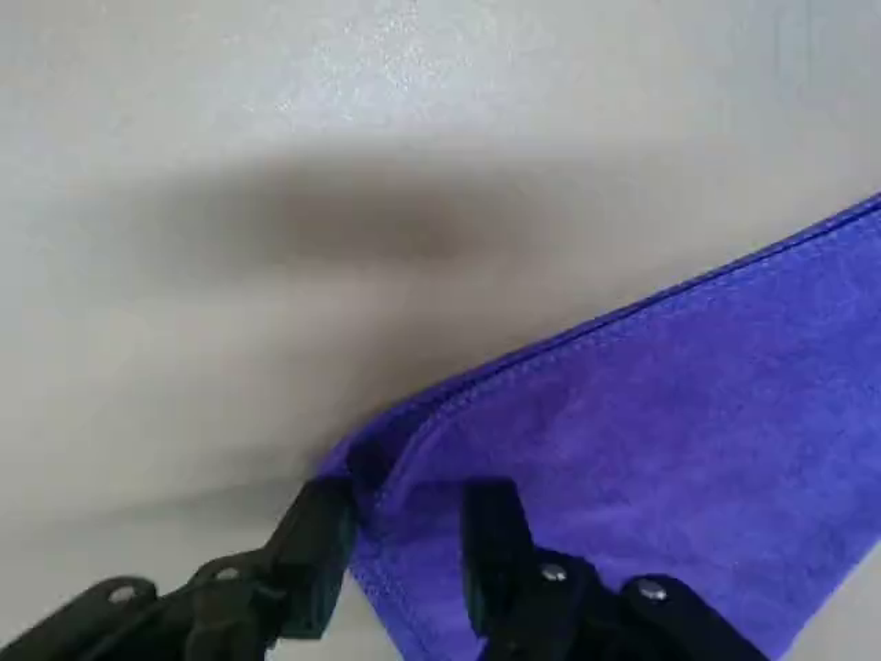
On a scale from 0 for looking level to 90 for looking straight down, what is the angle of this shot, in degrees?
71
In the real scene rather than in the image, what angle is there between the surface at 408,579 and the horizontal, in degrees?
5
